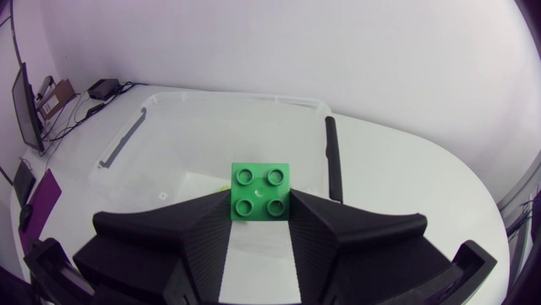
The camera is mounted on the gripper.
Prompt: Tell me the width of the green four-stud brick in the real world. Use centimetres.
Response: 3.0 cm

